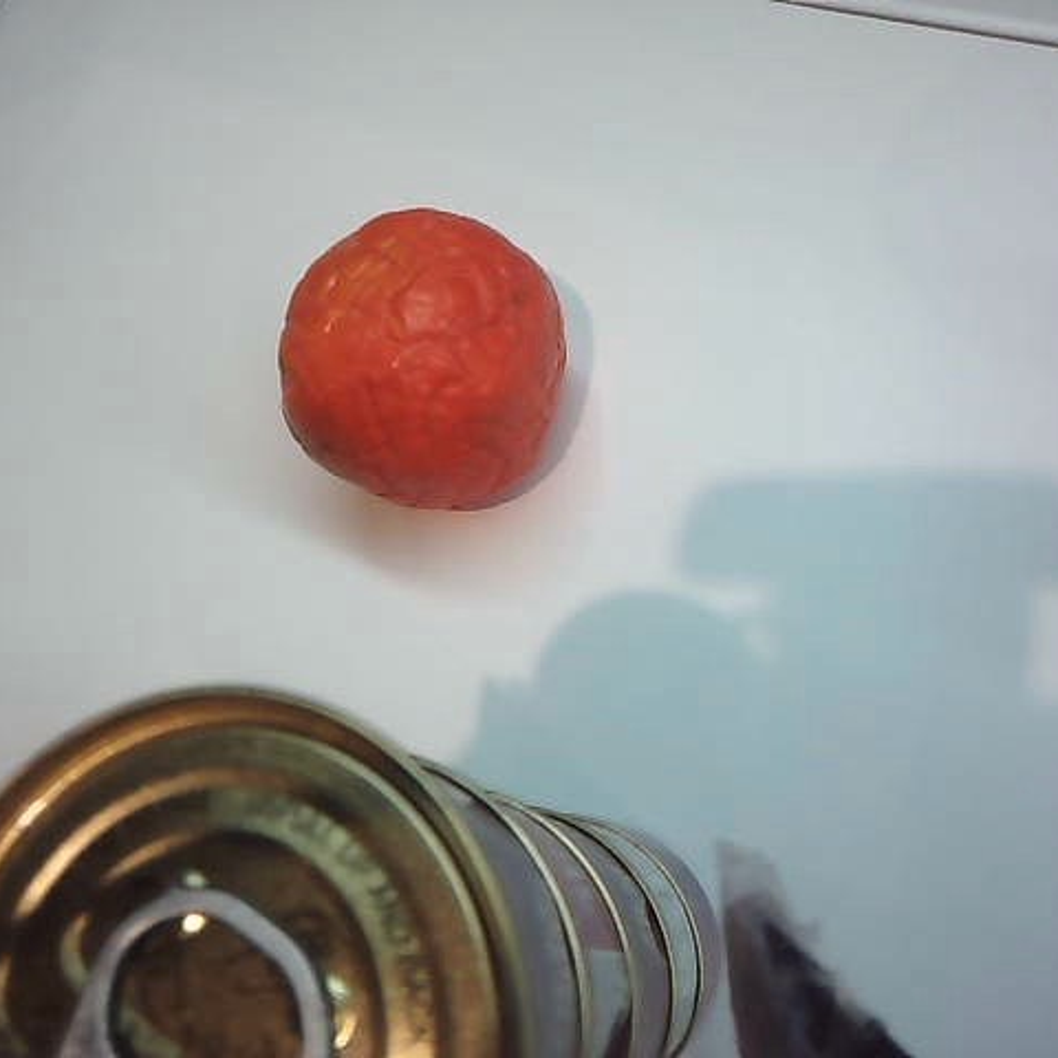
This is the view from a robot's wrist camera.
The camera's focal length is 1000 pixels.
A gripper closing on the round orange-red fruit needs an opening of about 0.070 metres.
